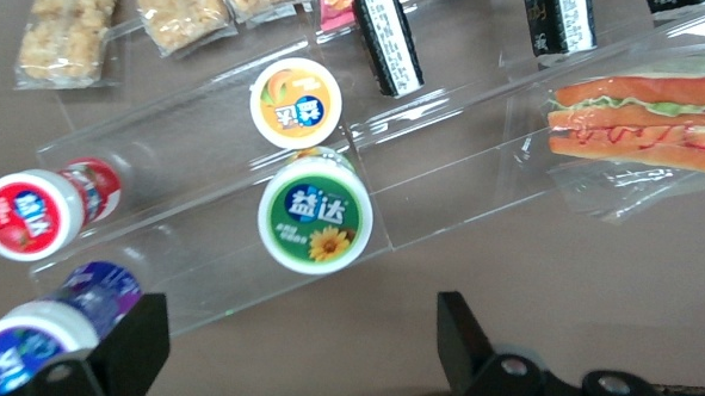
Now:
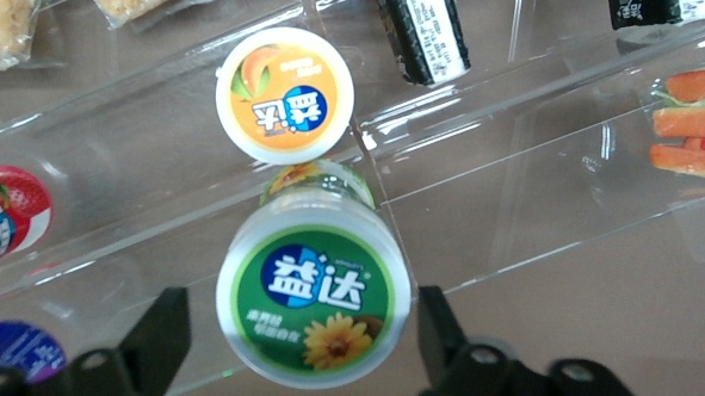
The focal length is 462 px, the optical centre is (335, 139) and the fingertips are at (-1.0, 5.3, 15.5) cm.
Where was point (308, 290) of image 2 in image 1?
[311, 212]
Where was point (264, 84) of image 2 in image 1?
[282, 94]
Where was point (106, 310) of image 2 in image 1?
[168, 256]
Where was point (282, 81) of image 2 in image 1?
[294, 93]
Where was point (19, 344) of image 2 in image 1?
[113, 274]
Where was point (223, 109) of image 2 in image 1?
[255, 111]
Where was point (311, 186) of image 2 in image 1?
[313, 156]
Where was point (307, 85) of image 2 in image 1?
[310, 95]
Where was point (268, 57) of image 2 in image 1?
[285, 77]
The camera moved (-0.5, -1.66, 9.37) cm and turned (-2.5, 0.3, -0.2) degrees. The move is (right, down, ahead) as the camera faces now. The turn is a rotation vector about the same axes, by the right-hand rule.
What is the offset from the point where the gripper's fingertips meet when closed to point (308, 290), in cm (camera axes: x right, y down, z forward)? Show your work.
Match in image 1: (311, 212)
Lens distortion: small
Without the rotation = (311, 212) rotated by (2.5, -0.3, 0.2) degrees = (309, 191)
Parallax in y = 191 - 290 = -99 px
Pixels from centre = 191 - 139 = 52 px
Depth = (focal length * move down - pixels from centre * move ahead) / parallax = (462 * (-1.66) - 52 * 9.37) / (-99) = (-766.92 - 487.24) / (-99) = -1254.16 / (-99) = 12.7 cm
Right of the camera = (x - centre x) * depth / focal length = (308 - 335) * 12.7 / 462 = -0.7 cm
Down from the camera = (y - centre y) * depth / focal length = (290 - 139) * 12.7 / 462 = 4.2 cm
From the fingertips = (right, down, depth) - fingertips = (-0.7, 4.2, 12.7) - (-1.0, 5.3, 15.5) = (0.3, -1.1, -2.8) cm
Between the fingers? maybe
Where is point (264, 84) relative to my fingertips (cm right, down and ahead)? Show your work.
Match in image 1: (282, 94)
Lens distortion: small, but there's too little parallax to triangulate reliably
Estimated depth ≈ 18.0 cm
Right of the camera = (x - centre x) * depth / focal length = (264 - 335) * 18.0 / 462 = -2.8 cm
Down from the camera = (y - centre y) * depth / focal length = (84 - 139) * 18.0 / 462 = -2.1 cm
From the fingertips = (right, down, depth) - fingertips = (-2.8, -2.1, 18.0) - (-1.0, 5.3, 15.5) = (-1.8, -7.4, 2.5) cm
Between the fingers? no
